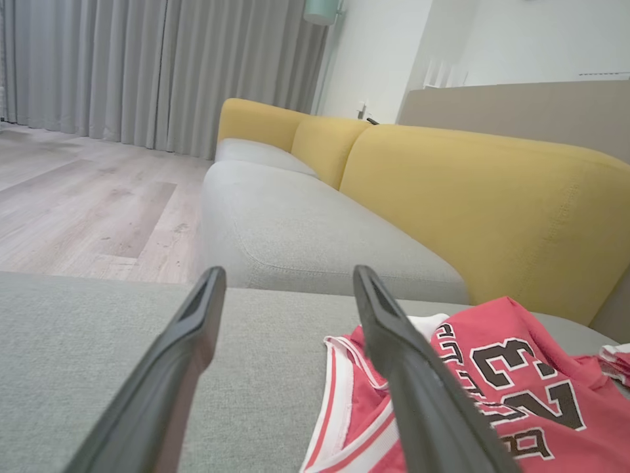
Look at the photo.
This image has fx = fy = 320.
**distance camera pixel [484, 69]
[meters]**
Around 1.701 meters.

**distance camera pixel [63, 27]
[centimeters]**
Around 264.4 centimeters.

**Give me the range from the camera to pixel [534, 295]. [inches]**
Around 28.6 inches.

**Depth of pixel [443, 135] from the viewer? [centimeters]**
Around 109.8 centimeters.

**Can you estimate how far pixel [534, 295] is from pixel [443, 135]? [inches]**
Around 23.4 inches.

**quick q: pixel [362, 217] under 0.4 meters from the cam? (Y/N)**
N.

